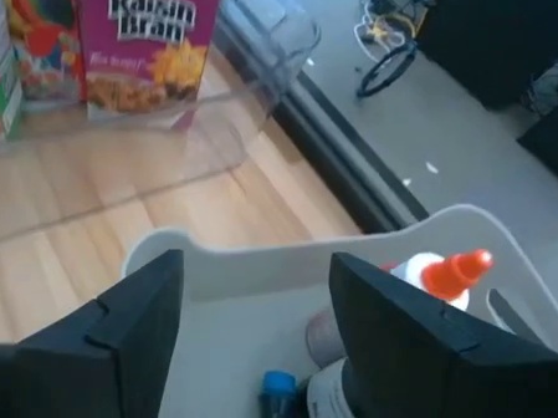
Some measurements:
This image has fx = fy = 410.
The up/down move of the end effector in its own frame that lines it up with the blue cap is 10 centimeters down.
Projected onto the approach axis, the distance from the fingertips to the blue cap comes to 6 centimeters.
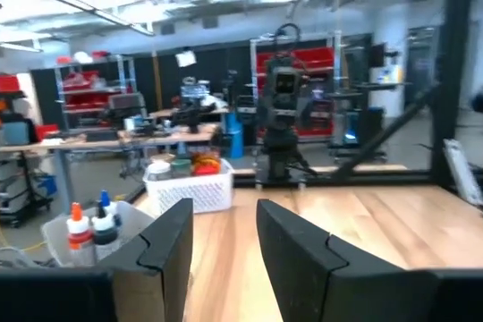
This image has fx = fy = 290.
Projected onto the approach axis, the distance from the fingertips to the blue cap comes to 31 centimeters.
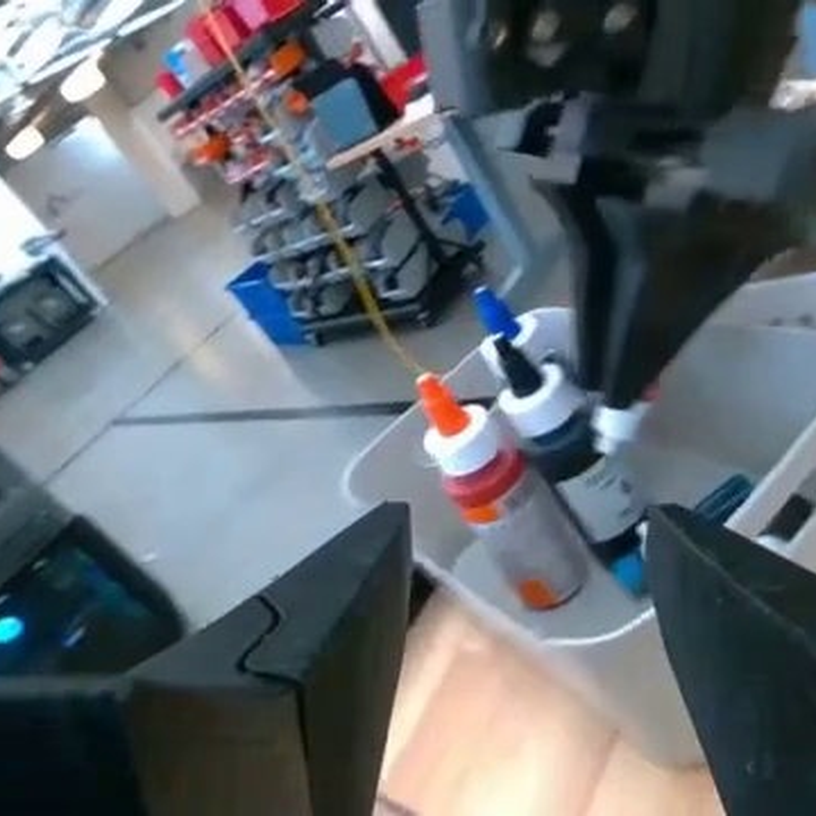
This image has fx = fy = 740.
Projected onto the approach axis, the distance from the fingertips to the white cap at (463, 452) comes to 17 centimeters.
